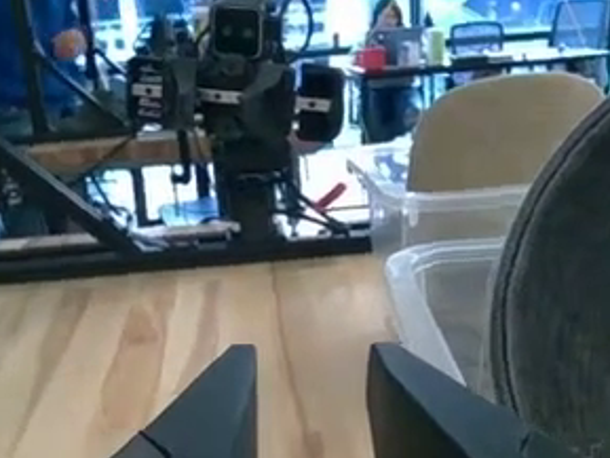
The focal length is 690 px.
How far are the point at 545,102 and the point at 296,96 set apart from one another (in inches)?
8.59

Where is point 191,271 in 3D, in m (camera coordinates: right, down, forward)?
(-0.126, 0.047, 0.748)

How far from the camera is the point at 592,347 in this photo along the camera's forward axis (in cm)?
19.2

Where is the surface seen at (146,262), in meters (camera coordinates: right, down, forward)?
(-0.178, 0.038, 0.758)

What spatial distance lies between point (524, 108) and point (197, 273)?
15.84 inches

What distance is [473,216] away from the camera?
411mm

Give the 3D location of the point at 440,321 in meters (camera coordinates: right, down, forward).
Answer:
(0.057, 0.040, 0.294)

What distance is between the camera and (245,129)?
0.60m

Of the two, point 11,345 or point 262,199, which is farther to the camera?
point 262,199

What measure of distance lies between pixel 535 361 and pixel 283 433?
0.29 m

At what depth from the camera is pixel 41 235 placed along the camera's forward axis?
83.2cm

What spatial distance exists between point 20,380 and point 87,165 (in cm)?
132.5

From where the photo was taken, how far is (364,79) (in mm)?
3824

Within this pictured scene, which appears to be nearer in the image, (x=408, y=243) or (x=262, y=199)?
(x=408, y=243)

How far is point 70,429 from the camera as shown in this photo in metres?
0.45

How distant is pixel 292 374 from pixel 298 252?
0.27m

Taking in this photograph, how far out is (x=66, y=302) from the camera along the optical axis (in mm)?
679

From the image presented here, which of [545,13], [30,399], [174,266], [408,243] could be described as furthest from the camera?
[545,13]

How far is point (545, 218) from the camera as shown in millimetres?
179

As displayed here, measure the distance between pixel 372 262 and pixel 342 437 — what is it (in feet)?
1.07

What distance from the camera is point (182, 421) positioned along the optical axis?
0.07 meters

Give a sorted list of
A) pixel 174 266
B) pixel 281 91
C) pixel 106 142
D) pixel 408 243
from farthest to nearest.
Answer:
1. pixel 106 142
2. pixel 174 266
3. pixel 281 91
4. pixel 408 243

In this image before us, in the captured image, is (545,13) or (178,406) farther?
(545,13)
